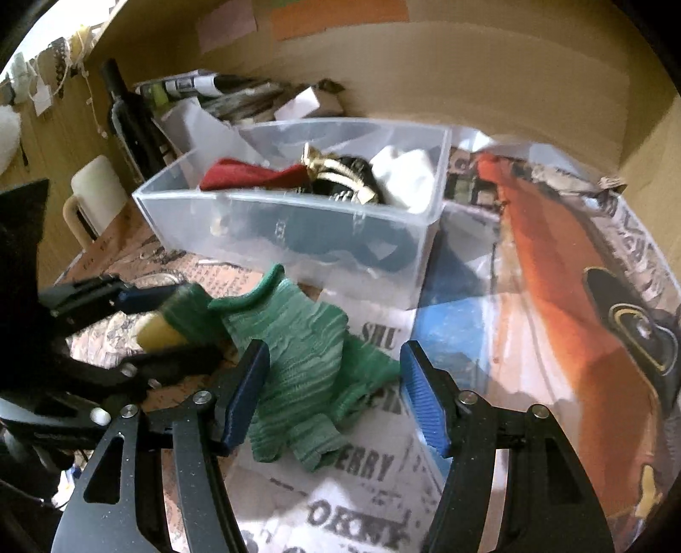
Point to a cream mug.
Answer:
(91, 200)

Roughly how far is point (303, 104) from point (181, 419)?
34.9cm

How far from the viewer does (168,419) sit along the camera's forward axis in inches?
2.50

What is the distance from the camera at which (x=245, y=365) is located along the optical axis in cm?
9.3

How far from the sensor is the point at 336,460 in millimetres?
100

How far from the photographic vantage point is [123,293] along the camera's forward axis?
0.131m

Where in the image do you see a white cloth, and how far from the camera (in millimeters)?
(404, 174), 146 millimeters

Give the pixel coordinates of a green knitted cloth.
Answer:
[307, 366]

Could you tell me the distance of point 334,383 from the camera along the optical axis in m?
0.114

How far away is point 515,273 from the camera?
0.521 ft

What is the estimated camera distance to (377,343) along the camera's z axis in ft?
0.469

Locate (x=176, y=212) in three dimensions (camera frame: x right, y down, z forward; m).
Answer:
(-0.125, -0.055, 0.176)

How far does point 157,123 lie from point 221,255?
247 mm

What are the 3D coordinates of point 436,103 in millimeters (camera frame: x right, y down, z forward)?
(134, -234, 267)

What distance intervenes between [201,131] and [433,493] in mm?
428

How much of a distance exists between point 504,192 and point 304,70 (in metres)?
0.327

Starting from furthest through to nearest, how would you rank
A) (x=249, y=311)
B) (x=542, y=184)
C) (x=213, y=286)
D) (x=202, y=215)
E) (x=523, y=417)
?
(x=542, y=184) → (x=213, y=286) → (x=202, y=215) → (x=249, y=311) → (x=523, y=417)

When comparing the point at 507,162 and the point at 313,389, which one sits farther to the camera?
the point at 507,162

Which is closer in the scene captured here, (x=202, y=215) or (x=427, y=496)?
(x=427, y=496)

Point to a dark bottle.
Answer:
[128, 114]

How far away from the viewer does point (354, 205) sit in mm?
113
